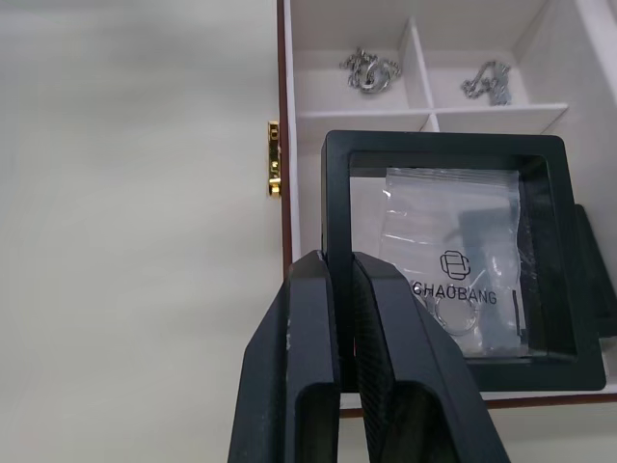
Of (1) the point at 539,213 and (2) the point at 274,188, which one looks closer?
(1) the point at 539,213

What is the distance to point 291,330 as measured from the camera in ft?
0.213

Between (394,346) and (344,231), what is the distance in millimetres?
41

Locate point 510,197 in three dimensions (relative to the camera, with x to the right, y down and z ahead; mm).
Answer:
(61, -10, 113)

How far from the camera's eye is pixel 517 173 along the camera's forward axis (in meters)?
0.115

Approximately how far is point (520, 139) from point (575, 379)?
6.5 cm

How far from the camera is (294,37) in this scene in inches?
9.36

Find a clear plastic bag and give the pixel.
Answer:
[462,264]

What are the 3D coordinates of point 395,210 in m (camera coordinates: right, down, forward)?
(0.025, -0.005, 0.110)

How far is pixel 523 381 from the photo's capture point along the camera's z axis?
91mm

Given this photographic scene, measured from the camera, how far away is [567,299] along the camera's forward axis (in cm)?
9.8

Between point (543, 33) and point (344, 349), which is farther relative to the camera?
point (543, 33)

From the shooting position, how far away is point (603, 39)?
204 millimetres

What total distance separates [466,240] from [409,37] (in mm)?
178

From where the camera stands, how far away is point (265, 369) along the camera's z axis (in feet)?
0.205

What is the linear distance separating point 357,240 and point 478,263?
0.036 meters

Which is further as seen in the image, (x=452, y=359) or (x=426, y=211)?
(x=426, y=211)

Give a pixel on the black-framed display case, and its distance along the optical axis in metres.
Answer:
(444, 251), 0.107 metres

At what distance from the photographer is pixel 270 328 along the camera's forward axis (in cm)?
6.8
